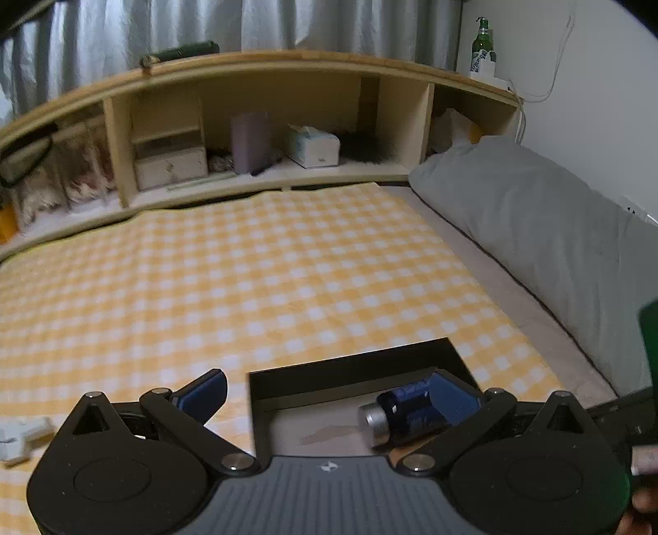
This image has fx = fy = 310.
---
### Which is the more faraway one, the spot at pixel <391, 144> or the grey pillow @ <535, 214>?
The spot at pixel <391, 144> is deeper.

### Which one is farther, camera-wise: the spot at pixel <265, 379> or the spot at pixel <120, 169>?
The spot at pixel <120, 169>, it's more distant.

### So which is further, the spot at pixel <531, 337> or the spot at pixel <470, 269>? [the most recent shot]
Farther: the spot at pixel <470, 269>

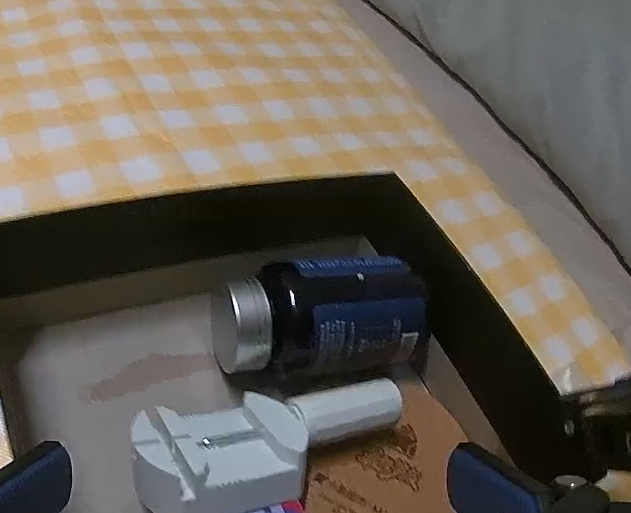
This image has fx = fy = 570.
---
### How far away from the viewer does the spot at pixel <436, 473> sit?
Depth: 23.7cm.

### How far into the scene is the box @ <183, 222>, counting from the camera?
About 23.6cm from the camera.

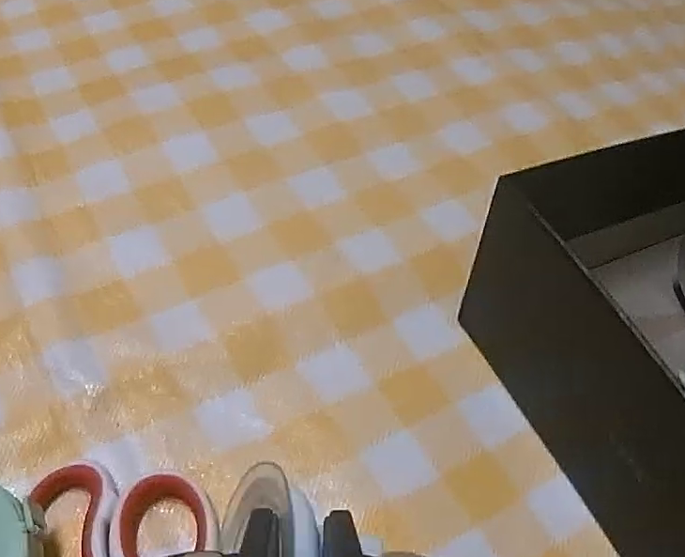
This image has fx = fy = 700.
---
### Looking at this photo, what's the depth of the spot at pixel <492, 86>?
Close to 34.6cm.

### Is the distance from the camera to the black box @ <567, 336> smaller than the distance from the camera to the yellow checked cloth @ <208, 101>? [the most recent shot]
yes

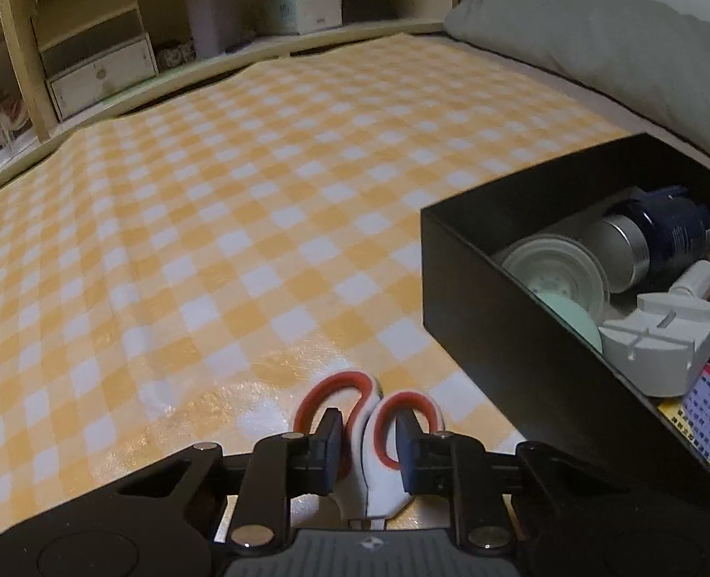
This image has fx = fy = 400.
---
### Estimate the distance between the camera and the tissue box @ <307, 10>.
I'd estimate 54.6cm.

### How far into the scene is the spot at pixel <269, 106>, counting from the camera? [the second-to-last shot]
31.3cm or so.

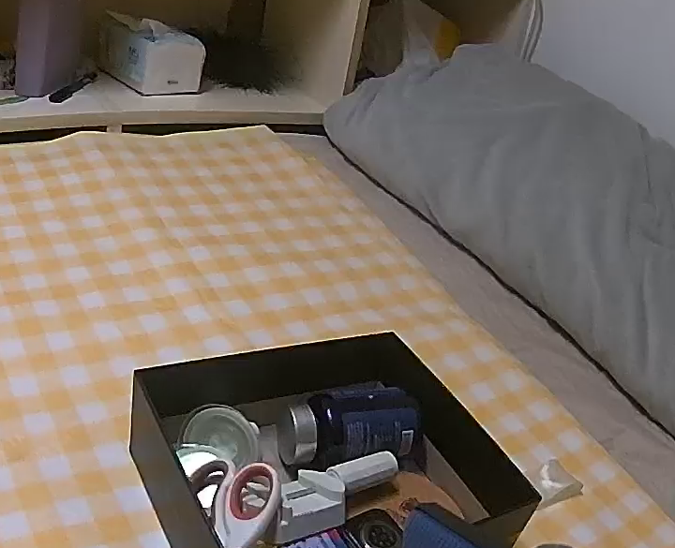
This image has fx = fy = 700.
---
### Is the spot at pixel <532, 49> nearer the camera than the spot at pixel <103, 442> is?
no

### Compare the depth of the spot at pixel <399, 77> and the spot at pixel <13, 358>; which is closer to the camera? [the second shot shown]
That's the spot at pixel <13, 358>.

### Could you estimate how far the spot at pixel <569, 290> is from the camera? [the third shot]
Somewhere near 19.3cm.

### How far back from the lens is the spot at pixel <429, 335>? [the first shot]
Roughly 37.3cm from the viewpoint.

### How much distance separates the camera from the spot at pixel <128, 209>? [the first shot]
The depth is 52.2cm.

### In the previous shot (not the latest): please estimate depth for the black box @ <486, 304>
13.9cm, roughly.

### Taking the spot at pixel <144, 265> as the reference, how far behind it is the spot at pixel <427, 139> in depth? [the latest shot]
The spot at pixel <427, 139> is farther by 24.0cm.

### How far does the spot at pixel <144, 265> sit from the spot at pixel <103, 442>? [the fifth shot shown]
~20.9cm

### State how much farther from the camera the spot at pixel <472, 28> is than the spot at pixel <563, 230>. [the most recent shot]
48.6cm, approximately.

